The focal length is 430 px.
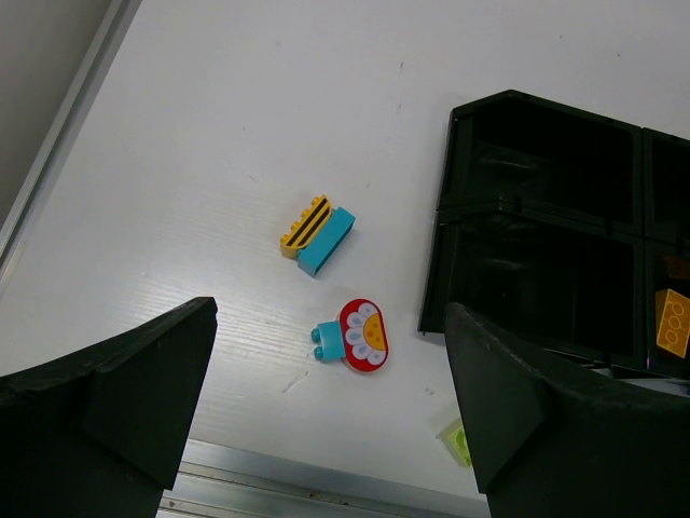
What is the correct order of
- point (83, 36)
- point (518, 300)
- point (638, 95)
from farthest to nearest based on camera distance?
point (638, 95) → point (83, 36) → point (518, 300)

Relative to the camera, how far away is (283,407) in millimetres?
373

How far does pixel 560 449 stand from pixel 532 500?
0.063ft

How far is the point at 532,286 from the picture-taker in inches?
17.16

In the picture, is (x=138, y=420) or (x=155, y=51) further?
(x=155, y=51)

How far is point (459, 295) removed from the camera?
1.384 ft

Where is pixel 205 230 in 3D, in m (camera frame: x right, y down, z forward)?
(-0.134, -0.031, 0.404)

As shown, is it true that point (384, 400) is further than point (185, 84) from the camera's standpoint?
No

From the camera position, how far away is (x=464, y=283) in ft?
1.396

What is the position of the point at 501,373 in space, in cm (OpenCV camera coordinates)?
(3.6, 2.5, 9.6)

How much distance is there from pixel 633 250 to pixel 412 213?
0.666ft

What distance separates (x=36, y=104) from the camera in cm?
42.2

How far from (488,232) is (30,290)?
422 mm

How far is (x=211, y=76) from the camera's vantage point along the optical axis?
44.9cm

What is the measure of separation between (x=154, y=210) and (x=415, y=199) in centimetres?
26.0

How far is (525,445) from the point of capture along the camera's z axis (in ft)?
0.273

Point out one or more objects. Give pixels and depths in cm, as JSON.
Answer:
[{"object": "small cyan brick", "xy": [331, 341], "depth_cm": 36.3}]

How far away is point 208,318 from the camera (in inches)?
5.71
